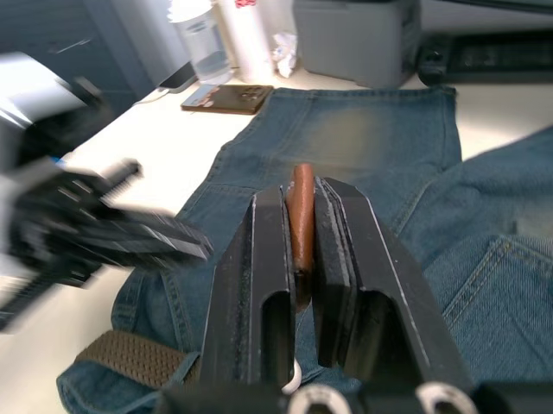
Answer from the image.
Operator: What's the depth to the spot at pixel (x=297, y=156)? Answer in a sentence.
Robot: The distance from the camera to the spot at pixel (x=297, y=156) is 43.4 cm.
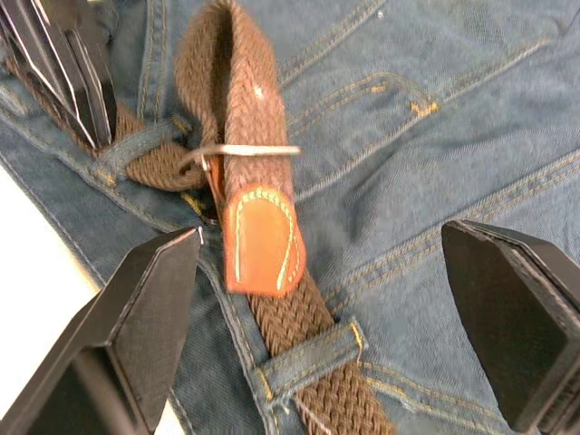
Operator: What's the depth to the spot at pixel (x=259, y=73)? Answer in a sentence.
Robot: The distance from the camera to the spot at pixel (x=259, y=73) is 14.5 cm.
